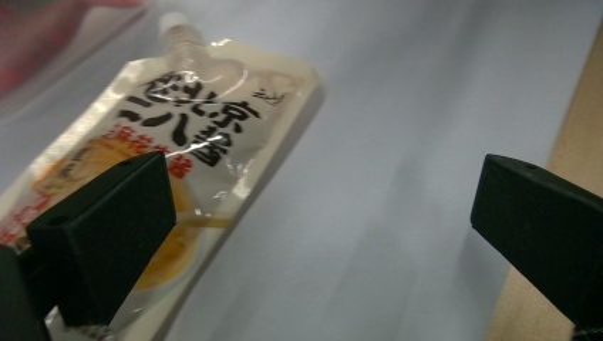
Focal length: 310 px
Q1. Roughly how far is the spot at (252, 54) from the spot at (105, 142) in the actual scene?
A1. Around 7.9 cm.

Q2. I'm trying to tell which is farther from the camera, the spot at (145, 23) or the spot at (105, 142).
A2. It's the spot at (145, 23).

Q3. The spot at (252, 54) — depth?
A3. Estimated at 15.6 cm.

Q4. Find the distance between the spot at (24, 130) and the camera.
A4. 15.4 cm.

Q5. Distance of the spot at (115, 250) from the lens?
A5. Roughly 6.5 cm from the viewpoint.

